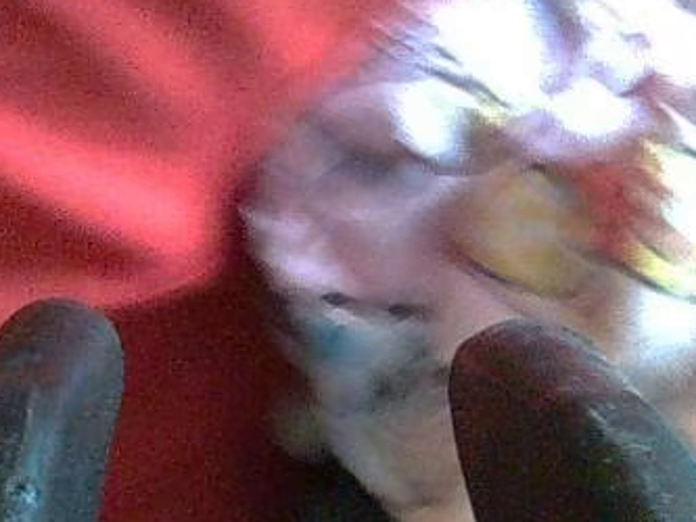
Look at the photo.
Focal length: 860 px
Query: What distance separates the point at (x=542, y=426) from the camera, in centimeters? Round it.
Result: 8 centimeters
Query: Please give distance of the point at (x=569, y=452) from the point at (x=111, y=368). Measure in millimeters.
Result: 48 millimeters
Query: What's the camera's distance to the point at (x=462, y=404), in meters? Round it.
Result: 0.11 meters
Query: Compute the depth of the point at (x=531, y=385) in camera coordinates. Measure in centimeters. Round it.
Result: 9 centimeters
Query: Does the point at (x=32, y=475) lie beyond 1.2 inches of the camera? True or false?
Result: true
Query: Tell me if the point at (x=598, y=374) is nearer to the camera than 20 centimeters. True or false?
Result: true
